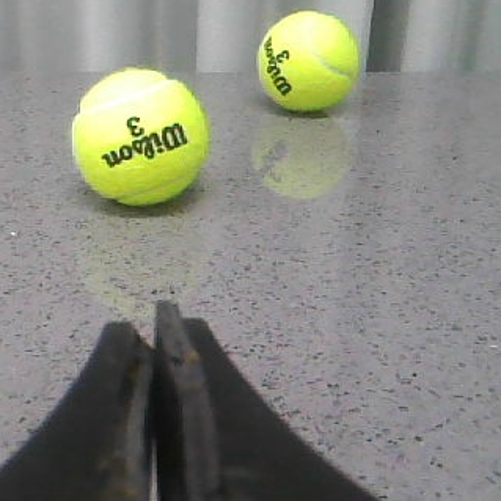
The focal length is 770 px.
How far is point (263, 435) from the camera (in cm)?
7.9
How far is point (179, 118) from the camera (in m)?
0.353
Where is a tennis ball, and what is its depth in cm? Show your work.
Location: (140, 124)
Edges: (73, 137), (208, 137)
Apparent span = 208 - 73 = 135 px
True span ≈ 6.3 cm
Depth = focal length · true span / apparent span = 770 · 6.3 / 135 = 35.9 cm
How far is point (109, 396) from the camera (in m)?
0.087
